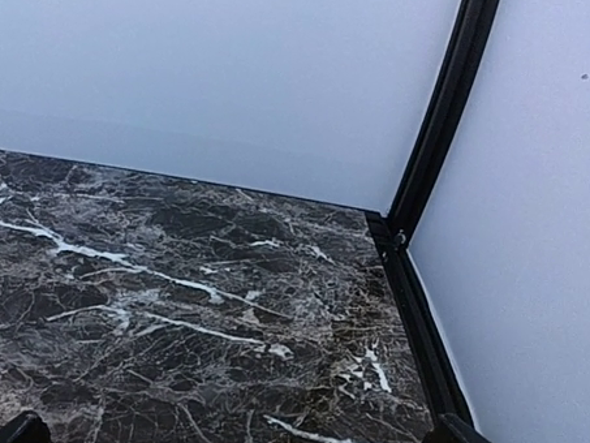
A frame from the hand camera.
I'd like the distance from the camera to point (335, 13). In centimetres, please. 41.8 centimeters
From where this photo was taken, how far away is point (465, 33) (centimetres)? 41.6 centimeters
Which is the closer of the two, point (582, 256) or point (465, 205)? point (582, 256)
Quick check: how far is point (465, 33) from point (335, 13) (centimetres)? 13.8 centimeters
